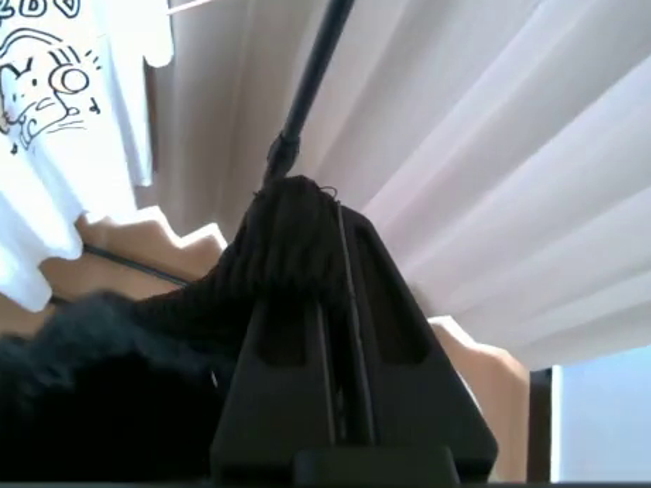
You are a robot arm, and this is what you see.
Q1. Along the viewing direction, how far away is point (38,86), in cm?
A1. approximately 59.6cm

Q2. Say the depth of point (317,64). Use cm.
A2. approximately 42.2cm

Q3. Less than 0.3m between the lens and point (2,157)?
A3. nope

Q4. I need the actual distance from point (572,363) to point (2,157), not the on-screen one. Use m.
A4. approximately 1.430m

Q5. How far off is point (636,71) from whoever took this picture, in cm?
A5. approximately 57.9cm

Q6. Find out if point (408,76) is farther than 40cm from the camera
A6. yep

